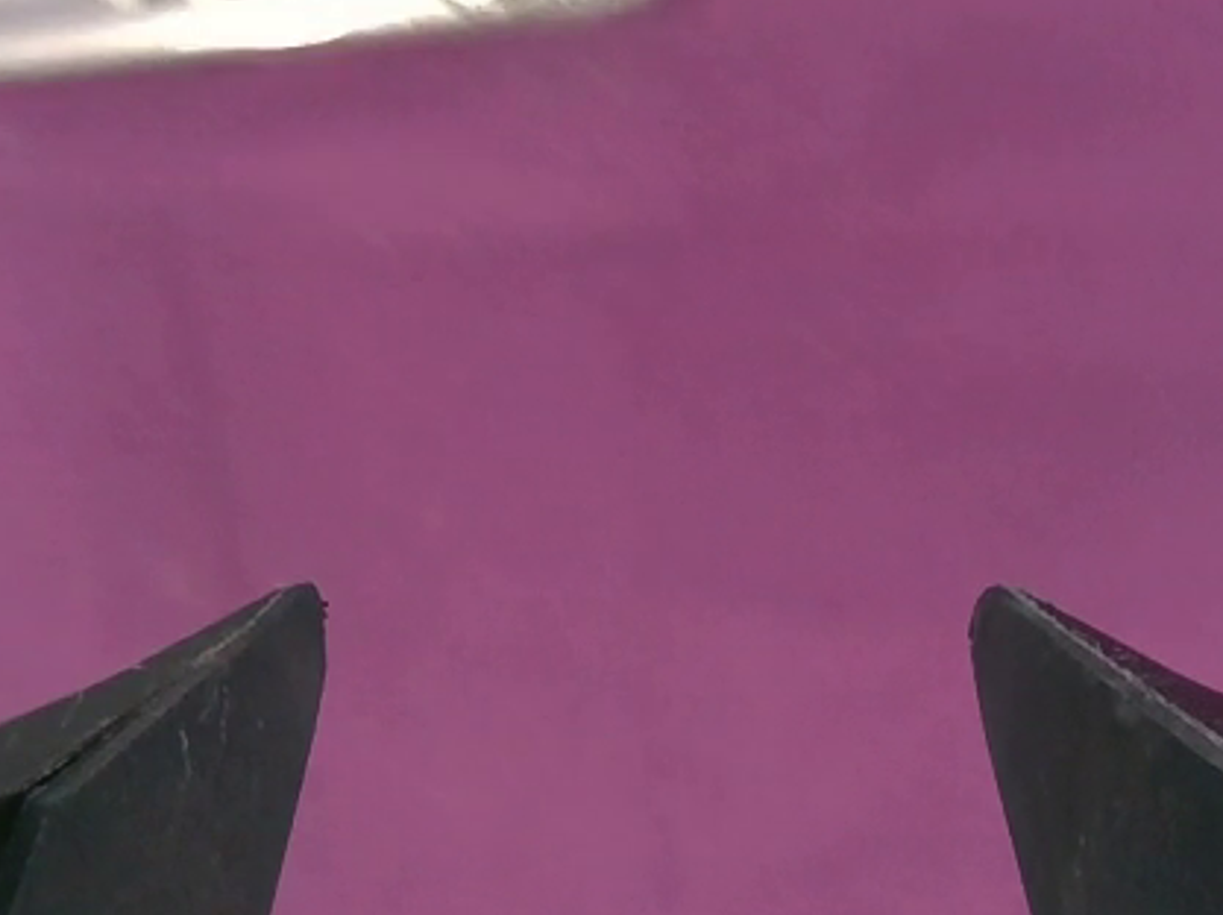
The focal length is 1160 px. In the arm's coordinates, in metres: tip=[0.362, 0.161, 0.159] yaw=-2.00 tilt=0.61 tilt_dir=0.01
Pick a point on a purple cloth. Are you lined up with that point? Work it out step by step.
Purple cloth: pixel (649, 356)
Going straight down, the gripper lands at: (821, 365)
Error right in the image ≈ -0.043 m
Error up in the image ≈ 0.000 m
Image right, in the arm's axes = (cos(yaw), sin(yaw)) = (cos(-2.00), sin(-2.00)) = (-0.416, -0.909)
Image up, in the arm's axes = (-sin(yaw), cos(yaw)) = (0.909, -0.416)
Move = error right * image right + error up * image up = -0.043 * (-0.416, -0.909) + 0.000 * (0.909, -0.416) = (0.018, 0.039) m
Target = tip + move = (0.362, 0.161) + (0.018, 0.039) = (0.380, 0.200) m
Length of the move = sqrt(0.018^2 + 0.039^2) = 0.043 m
Lined up (within 0.02 m)? 0.043 >= 0.02, so no
